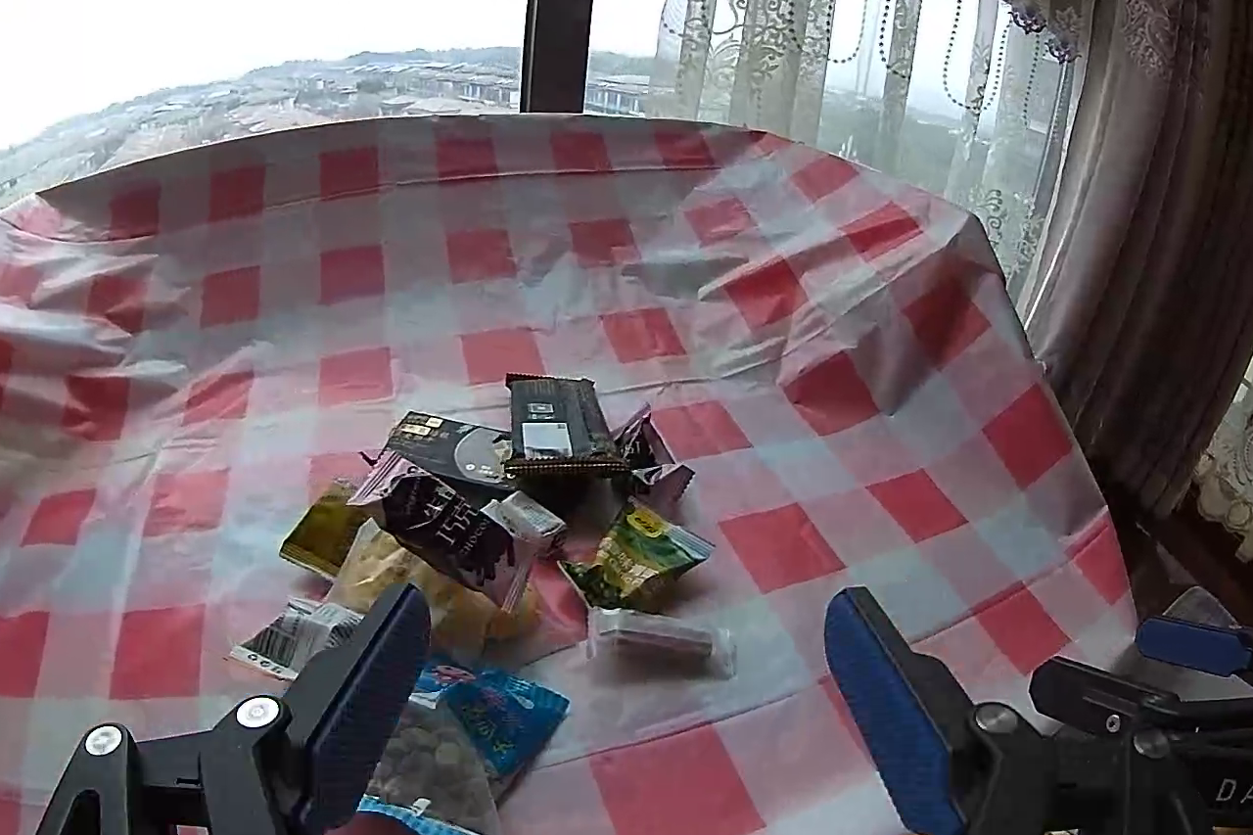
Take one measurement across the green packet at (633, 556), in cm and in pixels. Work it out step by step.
Real span ≈ 4.1 cm
Endpoints: (609, 530), (666, 592)
Span in pixels = sqrt((666 - 609)^2 + (592 - 530)^2) = 84 px
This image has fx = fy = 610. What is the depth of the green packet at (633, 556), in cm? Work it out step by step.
Depth = focal length * real span / span in pixels = 610 * 4.1 / 84 = 29.8 cm
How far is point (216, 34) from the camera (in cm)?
50.2
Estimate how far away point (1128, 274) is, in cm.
81.7
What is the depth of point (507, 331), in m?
0.46
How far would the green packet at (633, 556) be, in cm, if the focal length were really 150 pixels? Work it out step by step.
Depth = focal length * real span / span in pixels = 150 * 4.1 / 84 = 7.3 cm
